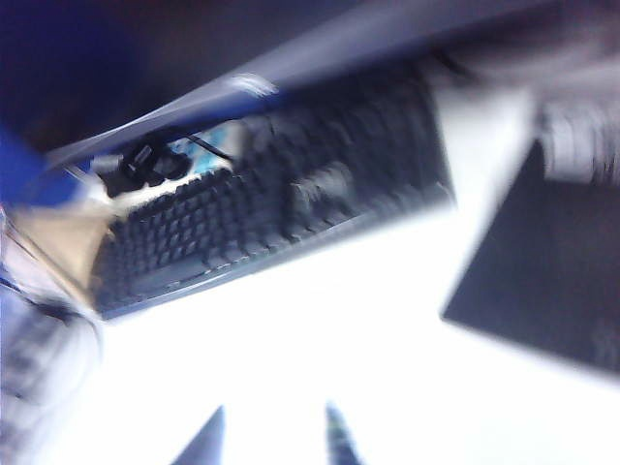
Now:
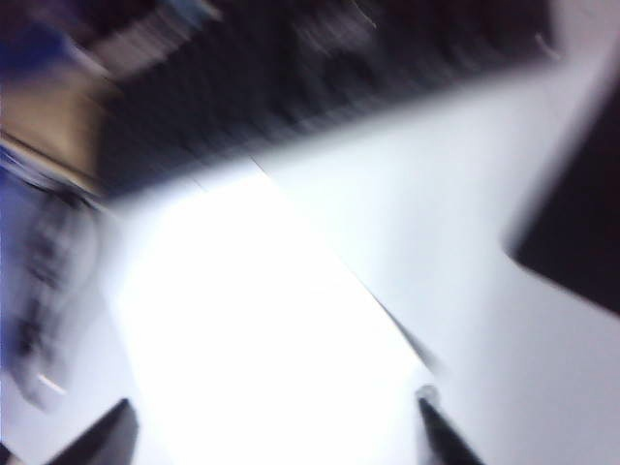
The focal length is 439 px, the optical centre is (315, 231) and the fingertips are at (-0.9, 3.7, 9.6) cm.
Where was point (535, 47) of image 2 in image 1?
[438, 190]
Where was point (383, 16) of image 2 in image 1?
[354, 177]
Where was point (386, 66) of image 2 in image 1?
[356, 205]
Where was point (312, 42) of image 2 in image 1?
[308, 191]
